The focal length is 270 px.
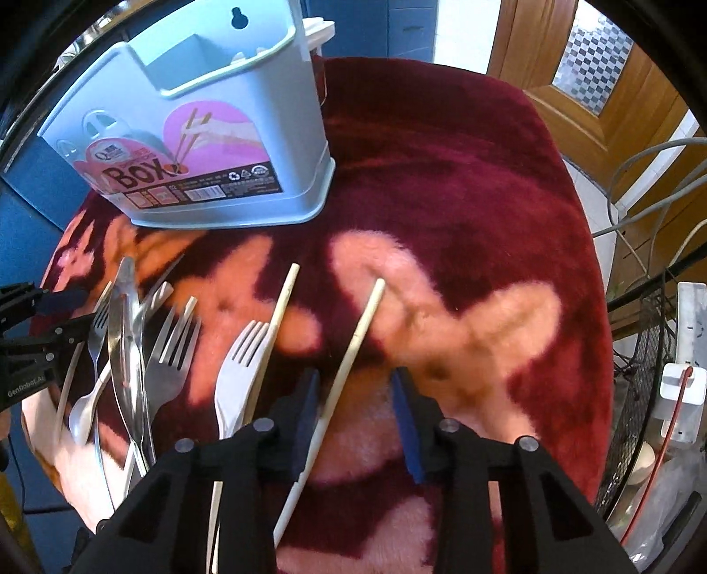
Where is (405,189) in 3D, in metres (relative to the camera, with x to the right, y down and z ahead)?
(0.033, -0.075, 0.160)

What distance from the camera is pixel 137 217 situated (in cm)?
16.0

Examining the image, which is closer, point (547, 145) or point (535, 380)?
point (535, 380)

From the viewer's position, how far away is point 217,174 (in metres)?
0.12

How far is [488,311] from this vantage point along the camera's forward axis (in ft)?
0.43

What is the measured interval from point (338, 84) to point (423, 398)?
29.5 centimetres

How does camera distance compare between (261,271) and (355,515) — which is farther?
(261,271)

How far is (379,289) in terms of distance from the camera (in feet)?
0.45

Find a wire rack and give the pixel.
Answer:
(654, 336)

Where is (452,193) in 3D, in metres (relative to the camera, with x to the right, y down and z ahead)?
(0.064, -0.073, 0.158)

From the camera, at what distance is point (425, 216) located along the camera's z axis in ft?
0.50

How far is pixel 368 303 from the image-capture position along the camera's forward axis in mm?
133

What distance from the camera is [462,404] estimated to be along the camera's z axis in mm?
113

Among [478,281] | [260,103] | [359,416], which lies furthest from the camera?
[478,281]

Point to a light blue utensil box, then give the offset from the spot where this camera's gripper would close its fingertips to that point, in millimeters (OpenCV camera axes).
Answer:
[212, 133], offset (-63, -112, -40)

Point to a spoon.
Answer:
[86, 411]

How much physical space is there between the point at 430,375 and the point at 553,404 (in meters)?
0.07

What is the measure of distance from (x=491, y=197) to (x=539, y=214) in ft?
0.13

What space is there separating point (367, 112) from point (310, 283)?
16.9 cm

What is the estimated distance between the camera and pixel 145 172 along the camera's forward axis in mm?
105

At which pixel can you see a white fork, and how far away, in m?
(239,371), 0.116 m
